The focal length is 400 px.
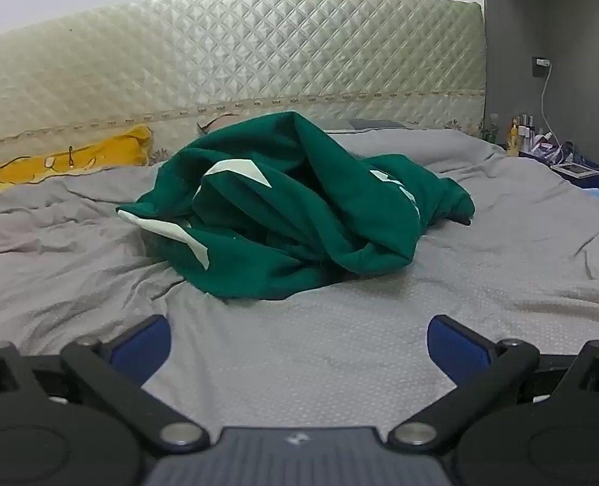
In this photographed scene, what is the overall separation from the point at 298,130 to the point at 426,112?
96.3 cm

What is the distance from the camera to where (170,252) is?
1.745 ft

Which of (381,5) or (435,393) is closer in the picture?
(435,393)

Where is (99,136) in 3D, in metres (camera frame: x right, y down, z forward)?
(-0.605, -0.315, 1.066)

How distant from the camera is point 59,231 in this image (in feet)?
2.342

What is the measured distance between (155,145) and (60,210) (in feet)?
1.409

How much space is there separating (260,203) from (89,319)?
259 millimetres

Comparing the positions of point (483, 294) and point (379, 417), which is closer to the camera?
point (379, 417)

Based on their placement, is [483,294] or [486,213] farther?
[486,213]

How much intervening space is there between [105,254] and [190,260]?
0.623 feet

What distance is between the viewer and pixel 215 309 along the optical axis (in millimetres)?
465

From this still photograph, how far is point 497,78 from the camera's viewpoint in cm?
131.0

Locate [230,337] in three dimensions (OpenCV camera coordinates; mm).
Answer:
(-75, 102, 420)

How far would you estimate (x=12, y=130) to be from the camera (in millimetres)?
979

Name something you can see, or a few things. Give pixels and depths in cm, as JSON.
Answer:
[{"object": "cluttered nightstand", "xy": [558, 159], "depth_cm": 125.6}, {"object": "wardrobe", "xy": [563, 51], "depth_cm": 122.4}]

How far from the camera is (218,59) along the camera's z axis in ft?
3.518

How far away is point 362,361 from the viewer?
1.213 feet

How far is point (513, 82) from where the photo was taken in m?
1.333
